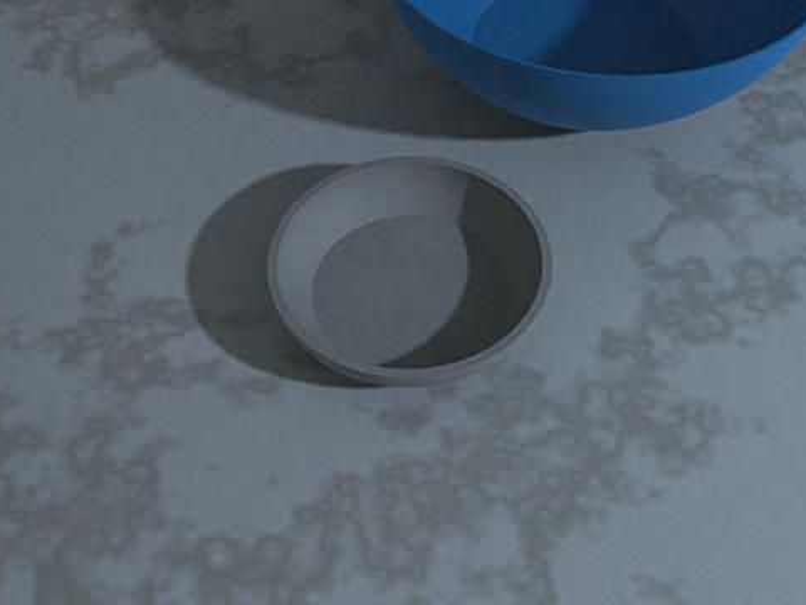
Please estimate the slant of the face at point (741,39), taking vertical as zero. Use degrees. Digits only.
44
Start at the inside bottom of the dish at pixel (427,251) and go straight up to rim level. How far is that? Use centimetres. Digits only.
1.6
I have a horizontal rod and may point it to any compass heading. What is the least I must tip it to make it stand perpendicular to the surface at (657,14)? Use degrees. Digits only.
90
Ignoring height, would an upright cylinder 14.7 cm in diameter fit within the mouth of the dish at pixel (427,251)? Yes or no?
No
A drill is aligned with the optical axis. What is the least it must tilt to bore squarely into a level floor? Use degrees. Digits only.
37
